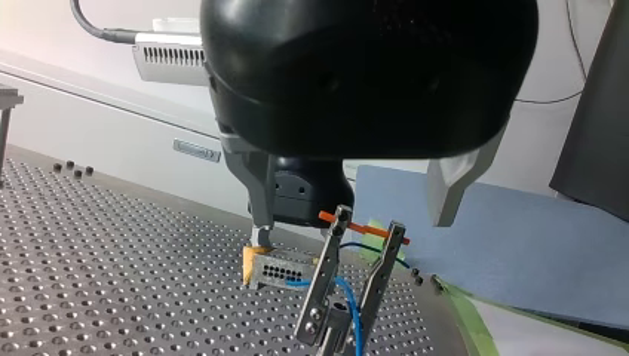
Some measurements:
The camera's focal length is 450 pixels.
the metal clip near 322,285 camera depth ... 19.4cm
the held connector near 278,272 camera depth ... 29.8cm
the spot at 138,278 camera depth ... 41.3cm
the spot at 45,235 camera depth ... 44.0cm
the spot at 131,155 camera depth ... 113.8cm
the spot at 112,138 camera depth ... 112.9cm
